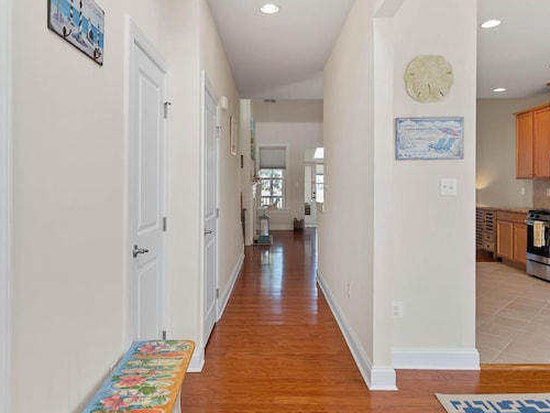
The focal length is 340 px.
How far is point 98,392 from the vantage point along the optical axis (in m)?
1.33

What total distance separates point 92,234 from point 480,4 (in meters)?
3.41

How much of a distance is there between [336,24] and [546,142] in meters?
4.14

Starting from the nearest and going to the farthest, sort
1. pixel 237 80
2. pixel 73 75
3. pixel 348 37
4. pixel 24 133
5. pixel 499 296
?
pixel 24 133 → pixel 73 75 → pixel 348 37 → pixel 499 296 → pixel 237 80

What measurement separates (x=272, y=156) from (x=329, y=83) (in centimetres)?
627

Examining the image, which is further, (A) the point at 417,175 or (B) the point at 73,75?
(A) the point at 417,175

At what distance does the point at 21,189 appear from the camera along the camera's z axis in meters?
0.99

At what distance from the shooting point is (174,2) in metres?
2.43

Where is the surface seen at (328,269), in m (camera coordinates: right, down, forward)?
(0.63, 0.74, 4.06)

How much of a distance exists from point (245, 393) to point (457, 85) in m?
2.59

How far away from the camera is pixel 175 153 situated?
243cm

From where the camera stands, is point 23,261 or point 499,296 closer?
point 23,261

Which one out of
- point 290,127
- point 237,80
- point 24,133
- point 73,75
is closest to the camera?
point 24,133

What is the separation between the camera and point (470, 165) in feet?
8.14

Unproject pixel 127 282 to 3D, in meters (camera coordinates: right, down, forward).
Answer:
(-0.75, 0.38, 1.73)

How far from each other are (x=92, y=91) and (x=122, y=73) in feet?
1.11

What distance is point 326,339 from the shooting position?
9.74 feet

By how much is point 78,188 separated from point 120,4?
0.98m

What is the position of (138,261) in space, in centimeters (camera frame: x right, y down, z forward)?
(-77, 31, 190)

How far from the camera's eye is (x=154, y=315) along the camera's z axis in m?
2.20

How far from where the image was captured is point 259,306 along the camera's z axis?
377cm

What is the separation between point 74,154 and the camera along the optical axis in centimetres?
125

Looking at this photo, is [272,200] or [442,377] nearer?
[442,377]
